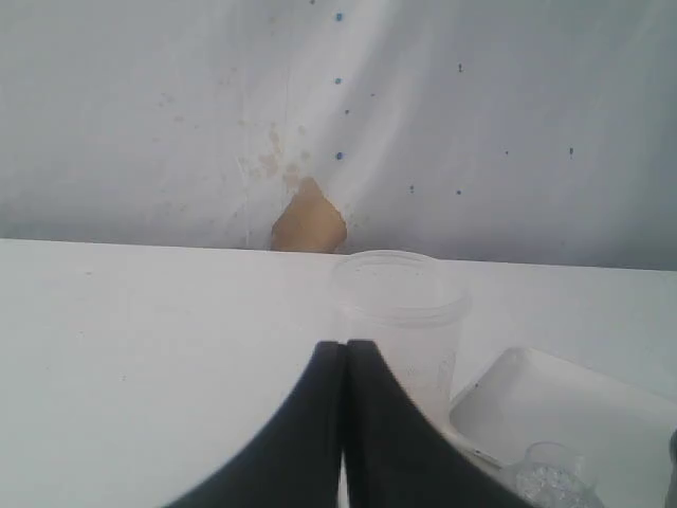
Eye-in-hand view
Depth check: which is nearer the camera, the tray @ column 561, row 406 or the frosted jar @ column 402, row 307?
the frosted jar
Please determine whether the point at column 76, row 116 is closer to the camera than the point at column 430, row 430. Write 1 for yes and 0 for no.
0
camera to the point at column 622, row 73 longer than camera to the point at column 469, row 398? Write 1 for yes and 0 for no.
1
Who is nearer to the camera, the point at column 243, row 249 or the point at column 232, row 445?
the point at column 232, row 445
